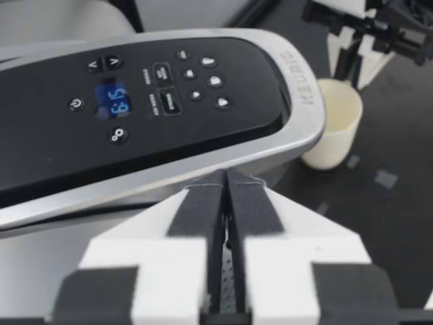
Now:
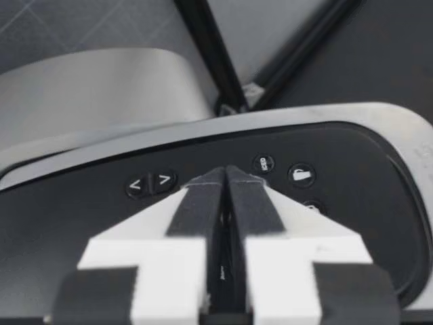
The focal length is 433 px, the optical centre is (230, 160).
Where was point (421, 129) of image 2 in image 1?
[284, 44]
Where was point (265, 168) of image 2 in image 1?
[184, 56]
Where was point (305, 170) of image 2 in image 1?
[211, 58]
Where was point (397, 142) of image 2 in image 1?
[270, 50]
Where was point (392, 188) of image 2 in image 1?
[266, 72]
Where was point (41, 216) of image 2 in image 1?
[19, 85]
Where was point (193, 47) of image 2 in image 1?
hidden
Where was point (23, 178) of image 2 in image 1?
[1, 66]
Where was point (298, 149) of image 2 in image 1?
[206, 48]
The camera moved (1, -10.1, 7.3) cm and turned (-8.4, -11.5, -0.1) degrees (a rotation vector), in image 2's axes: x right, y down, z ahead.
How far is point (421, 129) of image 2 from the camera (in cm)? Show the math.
Same point in image 1: (284, 44)
Lens distortion: small
Without the rotation = (284, 44) rotated by (8.4, 11.5, 0.1) degrees = (382, -35)
Disparity in y = -35 - 129 = -164 px
Pixels from centre = -35 - 160 = -195 px
Depth = (focal length · move down - pixels from centre · move ahead) / disparity = (433 · (-10.1) - (-195) · 7.3) / (-164) = (-4373.3 - (-1423.5)) / (-164) = -2949.8 / (-164) = 18.0 cm
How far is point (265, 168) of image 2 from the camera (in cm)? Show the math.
Same point in image 1: (184, 56)
Lens distortion: small
Without the rotation = (184, 56) rotated by (8.4, 11.5, 0.1) degrees = (271, -14)
Disparity in y = -14 - 168 = -182 px
Pixels from centre = -14 - 160 = -174 px
Depth = (focal length · move down - pixels from centre · move ahead) / disparity = (433 · (-10.1) - (-174) · 7.3) / (-182) = (-4373.3 - (-1270.2)) / (-182) = -3103.1 / (-182) = 17.1 cm
